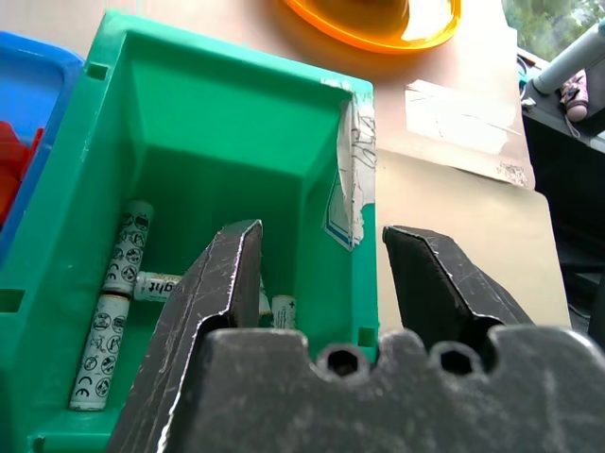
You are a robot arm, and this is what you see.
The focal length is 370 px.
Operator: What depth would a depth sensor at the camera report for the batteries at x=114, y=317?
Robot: approx. 15.7 cm
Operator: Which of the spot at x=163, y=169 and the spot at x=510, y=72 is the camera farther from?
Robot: the spot at x=510, y=72
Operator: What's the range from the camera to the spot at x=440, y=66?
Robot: approx. 32.8 cm
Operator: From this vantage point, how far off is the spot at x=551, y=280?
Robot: approx. 26.6 cm
